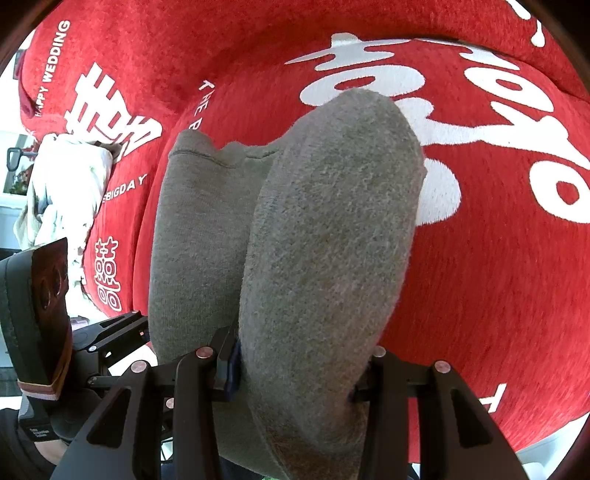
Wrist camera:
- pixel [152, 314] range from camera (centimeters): 12.8
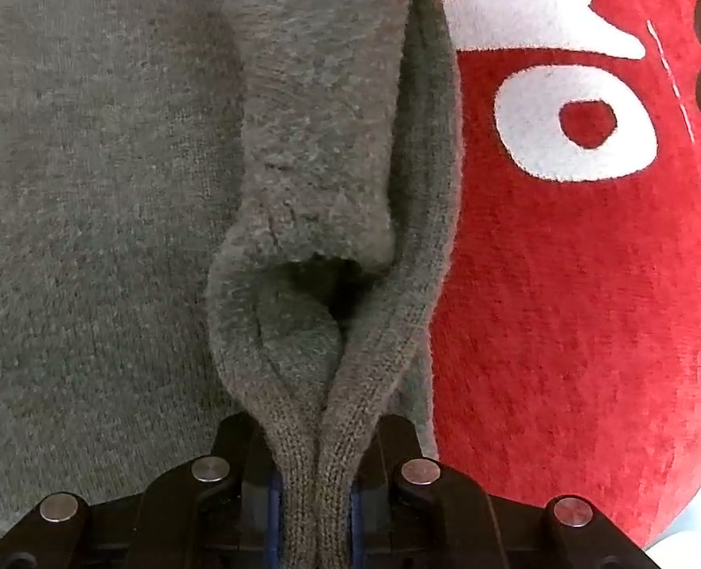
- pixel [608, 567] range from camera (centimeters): 5.8
